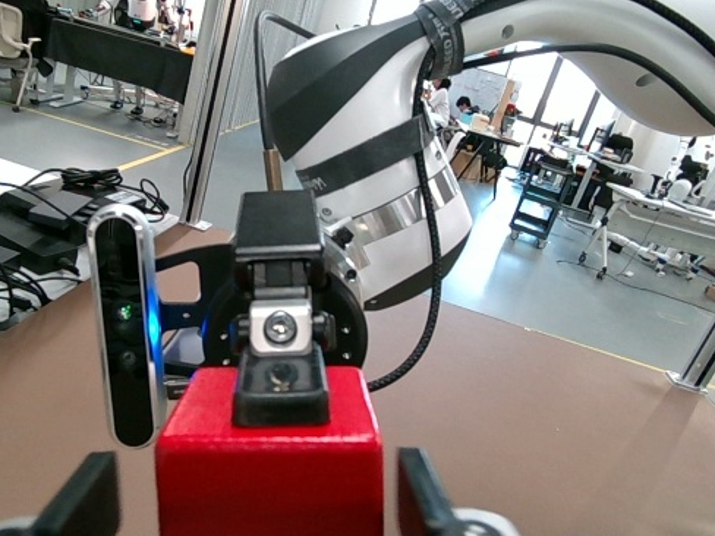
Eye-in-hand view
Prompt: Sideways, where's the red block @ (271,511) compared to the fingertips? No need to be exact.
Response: Right: 5 millimeters

